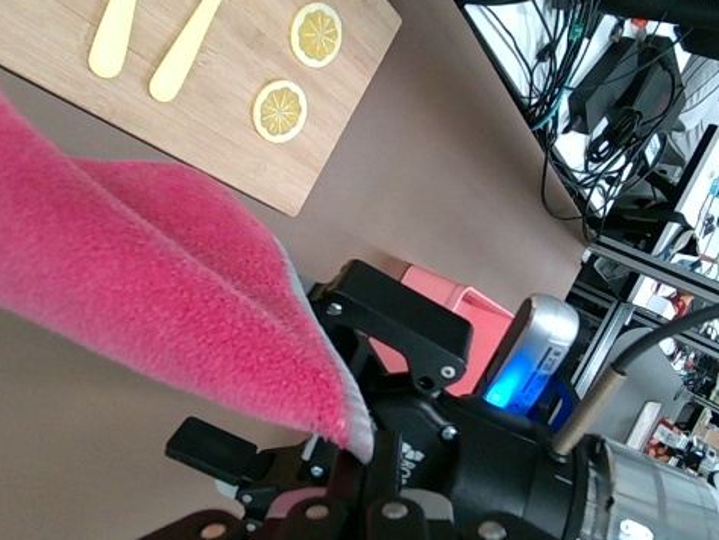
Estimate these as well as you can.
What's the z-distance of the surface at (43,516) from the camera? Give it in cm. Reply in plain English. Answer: The depth of the surface at (43,516) is 57.3 cm.
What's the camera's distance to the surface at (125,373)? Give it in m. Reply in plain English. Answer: The surface at (125,373) sits 0.570 m from the camera.
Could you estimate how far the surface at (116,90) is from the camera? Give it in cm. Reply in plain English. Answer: From the lens, the surface at (116,90) is about 44.5 cm away.
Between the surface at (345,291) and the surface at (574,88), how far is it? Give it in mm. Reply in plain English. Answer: From the surface at (574,88) to the surface at (345,291) it is 830 mm.
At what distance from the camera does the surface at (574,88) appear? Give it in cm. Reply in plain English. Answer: The camera sees the surface at (574,88) at a depth of 93.0 cm.
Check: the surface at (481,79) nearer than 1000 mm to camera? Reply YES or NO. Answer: YES
